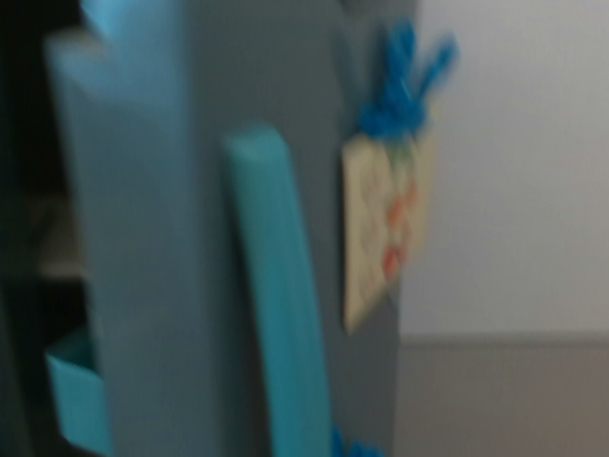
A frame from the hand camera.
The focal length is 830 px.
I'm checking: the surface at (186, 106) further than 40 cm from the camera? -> Nope.
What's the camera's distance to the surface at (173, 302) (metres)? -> 0.235
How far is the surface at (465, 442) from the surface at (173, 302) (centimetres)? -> 45.2
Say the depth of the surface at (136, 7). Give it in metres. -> 0.200
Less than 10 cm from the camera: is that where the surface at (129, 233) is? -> Nope.
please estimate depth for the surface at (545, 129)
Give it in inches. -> 22.7
